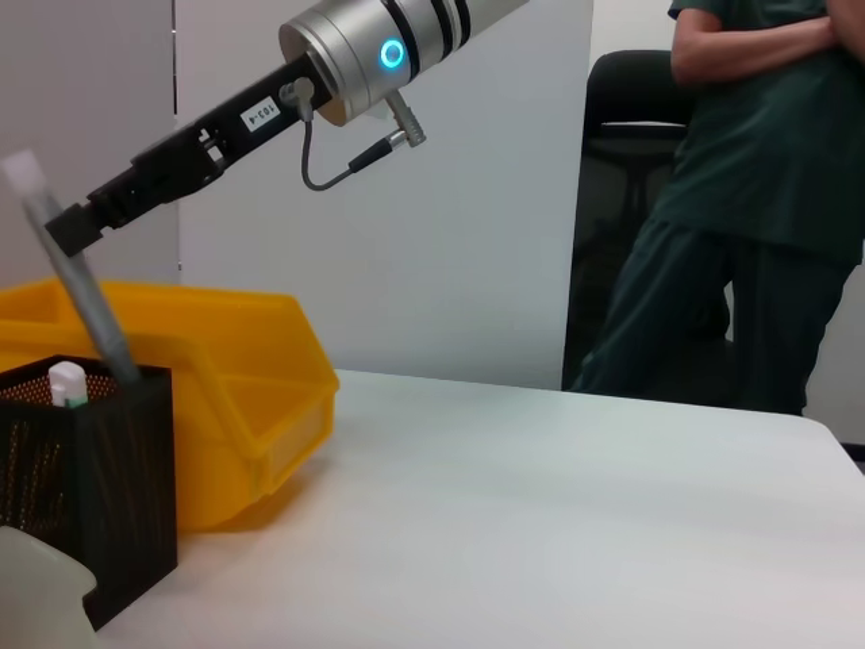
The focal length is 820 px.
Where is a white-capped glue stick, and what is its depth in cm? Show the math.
Position in the image: (65, 381)
Edges: (68, 361), (68, 406)
Size in the image = 406 − 361 = 45 px
Real size ≈ 1.9 cm
Distance = focal length × real size ÷ size in the image = 820 × 1.9 ÷ 45 = 34.6 cm
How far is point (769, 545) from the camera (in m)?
0.49
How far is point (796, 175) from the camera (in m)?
1.37
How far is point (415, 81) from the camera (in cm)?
78.5
